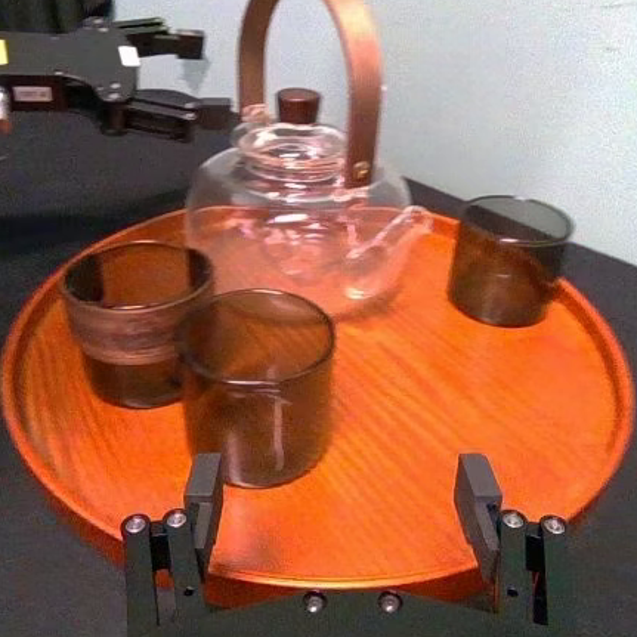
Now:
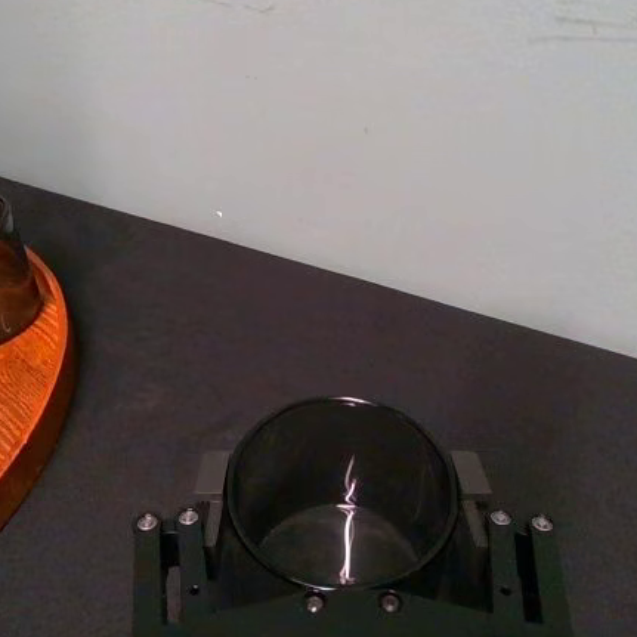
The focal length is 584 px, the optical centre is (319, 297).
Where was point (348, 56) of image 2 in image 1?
out of view
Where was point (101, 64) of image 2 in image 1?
[603, 105]
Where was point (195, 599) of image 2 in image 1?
on the gripper
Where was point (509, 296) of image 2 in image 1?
out of view
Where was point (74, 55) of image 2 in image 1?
[575, 95]
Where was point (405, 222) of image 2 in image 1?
out of view
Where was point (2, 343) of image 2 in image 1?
[530, 320]
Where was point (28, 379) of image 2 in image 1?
[570, 354]
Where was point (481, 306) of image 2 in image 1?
out of view
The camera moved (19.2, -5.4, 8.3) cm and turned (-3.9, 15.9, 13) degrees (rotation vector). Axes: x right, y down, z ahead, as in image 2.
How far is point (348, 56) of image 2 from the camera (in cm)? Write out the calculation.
Same point in image 1: out of view, so can't triangulate
Depth by eye: about 30.0 cm
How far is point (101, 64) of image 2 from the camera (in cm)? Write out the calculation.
Same point in image 1: (603, 105)
Lens distortion: small
With the camera's turn undone = (603, 105) rotated by (3.9, -15.9, -13) degrees = (378, 38)
Parallax in x = 378 - 101 = 277 px
Pixels from centre = 378 - 319 = 59 px
Depth = (focal length * move right - pixels from centre * move ahead) / parallax = (584 * 19.2 - 59 * 8.3) / 277 = (11212.8 - 489.7) / 277 = 10723.1 / 277 = 38.7 cm
